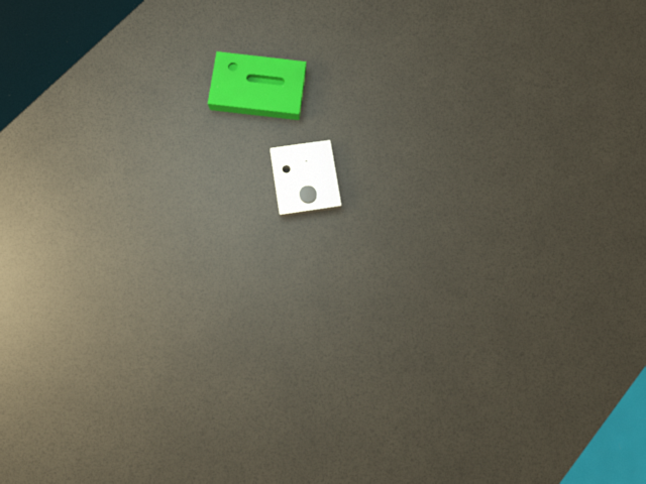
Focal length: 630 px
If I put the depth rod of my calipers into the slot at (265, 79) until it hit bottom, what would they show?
~9 mm.
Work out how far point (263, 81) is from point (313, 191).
~167 mm.
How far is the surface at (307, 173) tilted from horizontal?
~0°.
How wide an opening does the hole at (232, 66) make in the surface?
~13 mm.
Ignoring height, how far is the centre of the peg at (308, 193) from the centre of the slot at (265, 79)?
~164 mm.
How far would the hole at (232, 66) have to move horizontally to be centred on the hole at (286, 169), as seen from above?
~155 mm.
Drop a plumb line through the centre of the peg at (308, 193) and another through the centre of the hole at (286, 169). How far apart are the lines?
~44 mm.
